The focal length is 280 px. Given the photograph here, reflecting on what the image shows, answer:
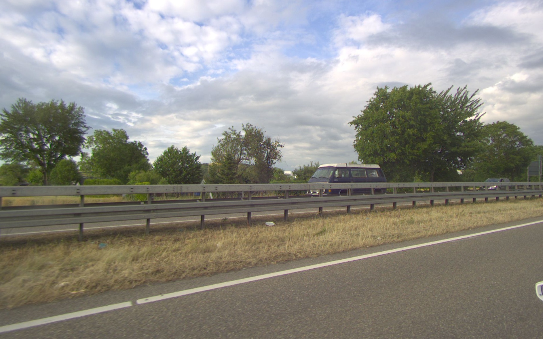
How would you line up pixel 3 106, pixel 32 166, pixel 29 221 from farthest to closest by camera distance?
1. pixel 32 166
2. pixel 3 106
3. pixel 29 221

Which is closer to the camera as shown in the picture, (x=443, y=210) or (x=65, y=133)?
(x=443, y=210)

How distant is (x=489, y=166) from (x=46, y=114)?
69354mm

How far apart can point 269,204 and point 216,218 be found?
168cm

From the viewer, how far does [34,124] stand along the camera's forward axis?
4345 centimetres

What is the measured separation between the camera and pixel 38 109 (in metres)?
47.0

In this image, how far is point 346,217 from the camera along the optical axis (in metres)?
8.50

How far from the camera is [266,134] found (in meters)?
43.1

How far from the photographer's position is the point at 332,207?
37.5 ft

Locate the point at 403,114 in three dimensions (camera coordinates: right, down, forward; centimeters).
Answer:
(1316, -526, 2813)

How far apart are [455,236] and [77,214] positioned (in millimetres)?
8511

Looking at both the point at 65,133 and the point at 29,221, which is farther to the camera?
the point at 65,133

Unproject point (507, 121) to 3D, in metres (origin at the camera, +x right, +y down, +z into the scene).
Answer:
(35.78, -6.94, 42.62)

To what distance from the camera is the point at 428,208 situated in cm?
1075

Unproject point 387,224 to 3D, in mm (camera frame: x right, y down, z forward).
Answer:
(2995, 1381, 7290)

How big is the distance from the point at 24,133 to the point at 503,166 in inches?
3049

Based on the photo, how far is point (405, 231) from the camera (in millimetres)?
6948

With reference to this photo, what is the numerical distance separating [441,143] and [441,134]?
3.60 metres

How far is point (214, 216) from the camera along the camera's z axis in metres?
8.75

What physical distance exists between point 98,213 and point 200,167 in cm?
4028

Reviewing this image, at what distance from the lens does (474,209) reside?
34.7ft

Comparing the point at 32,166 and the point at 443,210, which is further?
the point at 32,166

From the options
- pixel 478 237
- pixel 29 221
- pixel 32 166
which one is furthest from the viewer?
pixel 32 166
